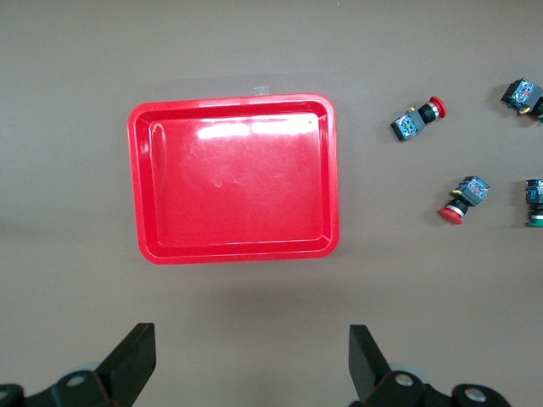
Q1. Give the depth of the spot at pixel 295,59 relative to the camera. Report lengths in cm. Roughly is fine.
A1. Looks like 53cm.

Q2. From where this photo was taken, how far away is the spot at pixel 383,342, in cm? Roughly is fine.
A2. It's about 58cm away.

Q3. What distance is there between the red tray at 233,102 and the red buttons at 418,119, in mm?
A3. Close to 291mm.

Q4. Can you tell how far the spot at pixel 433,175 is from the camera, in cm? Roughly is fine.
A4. Its depth is about 55cm.

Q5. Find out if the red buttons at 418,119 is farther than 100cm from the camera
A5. No.

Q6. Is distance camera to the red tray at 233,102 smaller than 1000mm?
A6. Yes.

